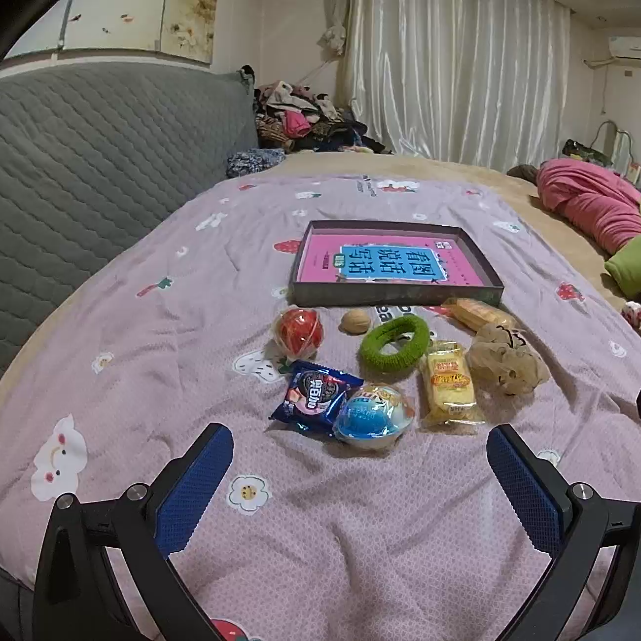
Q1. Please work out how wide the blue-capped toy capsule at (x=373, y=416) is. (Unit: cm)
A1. My estimate is 5.6 centimetres.

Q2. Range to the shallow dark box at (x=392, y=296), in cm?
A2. That's 40.9 centimetres.

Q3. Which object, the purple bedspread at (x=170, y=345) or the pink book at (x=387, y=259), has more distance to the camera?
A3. The pink book is farther.

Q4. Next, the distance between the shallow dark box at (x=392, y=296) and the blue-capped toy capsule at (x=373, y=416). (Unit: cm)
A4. Straight line: 22.5 centimetres.

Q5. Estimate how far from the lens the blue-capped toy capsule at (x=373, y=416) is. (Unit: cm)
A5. I'd say 21.8 centimetres.

